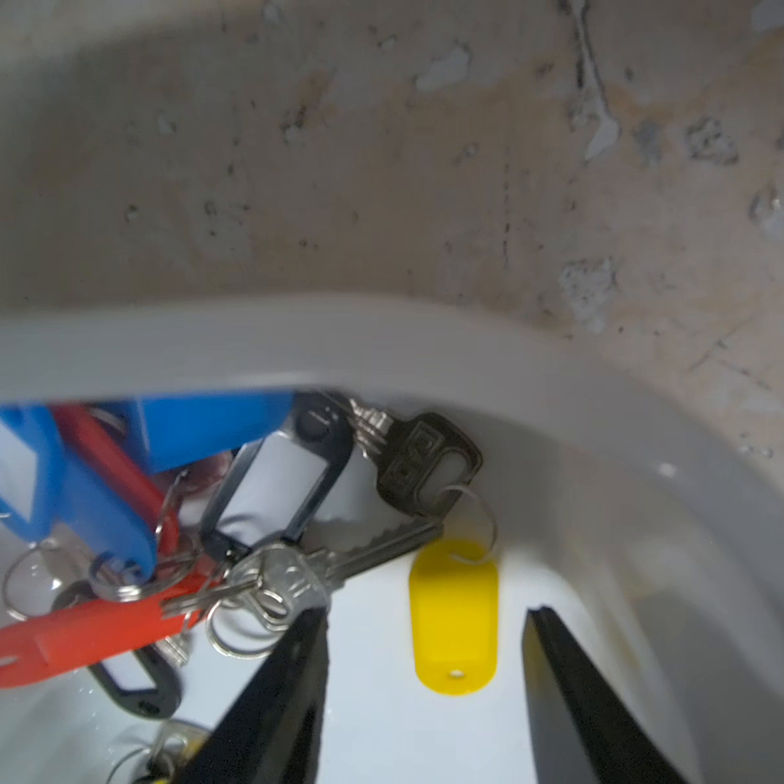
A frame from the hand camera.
* **range to the tangled keys seen at (281,576):** 11.1 centimetres.
* **width of the yellow tag seen at (455,637):** 2.2 centimetres.
* **the yellow tag seen at (455,637) length:** 4.0 centimetres.
